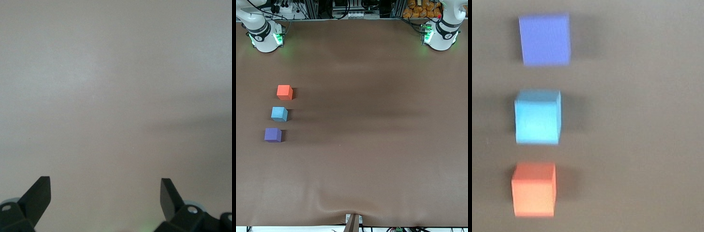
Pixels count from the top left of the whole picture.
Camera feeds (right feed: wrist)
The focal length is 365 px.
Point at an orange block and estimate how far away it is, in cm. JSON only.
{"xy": [534, 189], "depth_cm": 55.8}
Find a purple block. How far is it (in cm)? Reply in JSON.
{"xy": [543, 39], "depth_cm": 47.2}
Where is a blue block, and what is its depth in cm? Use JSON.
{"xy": [538, 115], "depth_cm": 50.3}
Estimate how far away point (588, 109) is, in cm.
57.2
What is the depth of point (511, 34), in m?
0.528
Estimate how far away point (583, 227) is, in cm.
66.1
